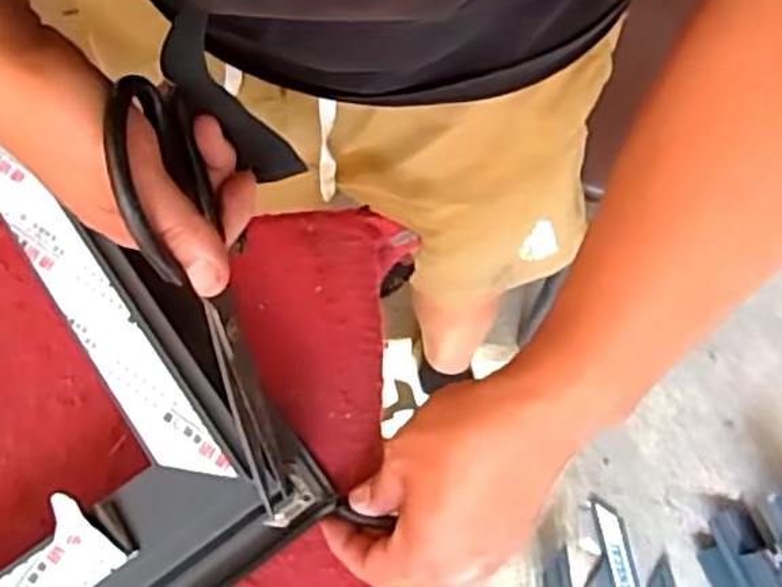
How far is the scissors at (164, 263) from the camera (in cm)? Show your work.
Edge pixels: (125, 75), (271, 517)
Physical size across the line of sight: about 22.7 cm
Apparent size = sqrt((271 - 125)^2 + (517 - 75)^2) = 465 px
Focal length: about 830 px
Distance = focal length * physical size / apparent size = 830 * 22.7 / 465 = 40.5 cm
